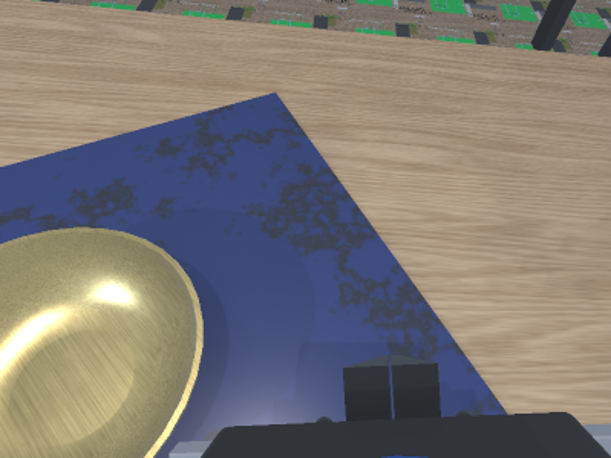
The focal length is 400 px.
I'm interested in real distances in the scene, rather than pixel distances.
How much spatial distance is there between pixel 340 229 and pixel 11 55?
366mm

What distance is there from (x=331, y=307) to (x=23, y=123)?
30.4cm

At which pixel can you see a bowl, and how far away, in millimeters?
(37, 369), 248 millimeters

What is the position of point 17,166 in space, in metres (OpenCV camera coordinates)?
(-0.213, -0.048, 0.341)

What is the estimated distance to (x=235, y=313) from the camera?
0.872 ft

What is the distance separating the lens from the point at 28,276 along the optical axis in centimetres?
25.8

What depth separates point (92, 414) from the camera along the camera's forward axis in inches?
9.18

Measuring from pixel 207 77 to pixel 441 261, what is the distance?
0.289 m

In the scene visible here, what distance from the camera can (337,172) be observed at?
335 mm

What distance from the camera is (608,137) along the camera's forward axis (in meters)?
0.356

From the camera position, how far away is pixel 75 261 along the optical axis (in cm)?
26.2

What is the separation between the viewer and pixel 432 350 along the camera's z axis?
0.805 feet

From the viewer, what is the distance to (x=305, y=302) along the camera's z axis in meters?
0.268

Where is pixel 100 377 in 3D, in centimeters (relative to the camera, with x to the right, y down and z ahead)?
(-11.1, 8.3, 24.4)

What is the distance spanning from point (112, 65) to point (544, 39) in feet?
6.443
